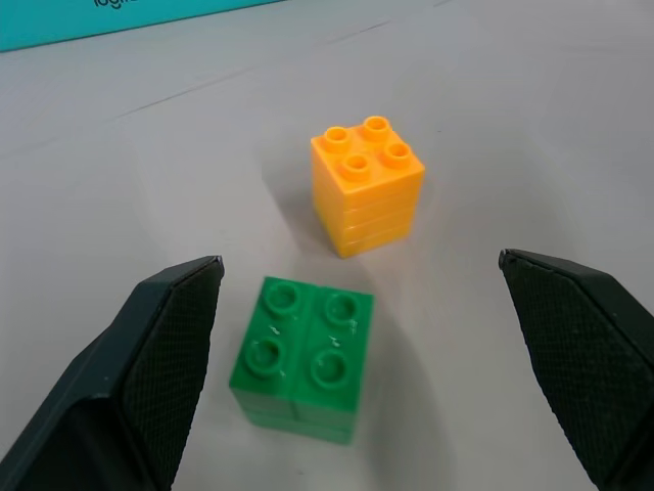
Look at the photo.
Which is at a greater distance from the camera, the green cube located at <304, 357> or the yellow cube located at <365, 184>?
the yellow cube
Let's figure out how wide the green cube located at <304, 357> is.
1.3 inches
